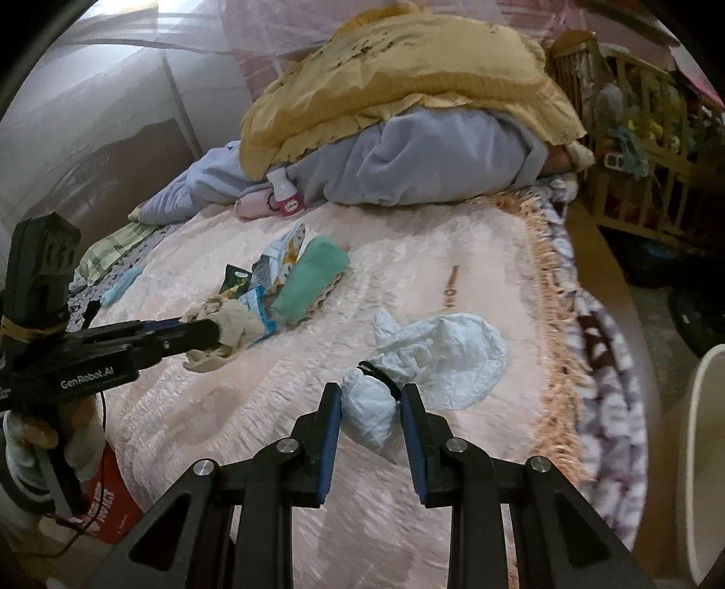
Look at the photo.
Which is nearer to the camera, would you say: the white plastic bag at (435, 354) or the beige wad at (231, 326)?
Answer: The white plastic bag is the nearer one.
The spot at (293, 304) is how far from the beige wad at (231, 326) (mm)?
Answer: Just about 118 mm.
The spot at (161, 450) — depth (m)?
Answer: Maybe 0.208 m.
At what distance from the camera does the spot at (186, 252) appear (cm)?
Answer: I'd estimate 60.2 cm.
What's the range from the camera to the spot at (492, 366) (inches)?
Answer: I'd say 4.8 in.
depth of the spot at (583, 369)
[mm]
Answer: 154 mm from the camera.
